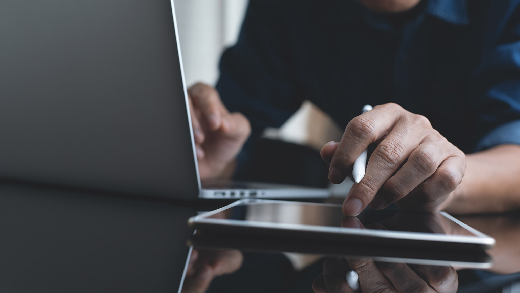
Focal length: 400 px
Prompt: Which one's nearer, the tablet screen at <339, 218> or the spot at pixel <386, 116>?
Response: The tablet screen at <339, 218>.

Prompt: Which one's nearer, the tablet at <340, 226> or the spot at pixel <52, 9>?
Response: The tablet at <340, 226>.

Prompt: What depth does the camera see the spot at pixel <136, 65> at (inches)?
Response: 14.7 inches.

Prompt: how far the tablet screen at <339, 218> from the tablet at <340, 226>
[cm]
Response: 3.7 centimetres.

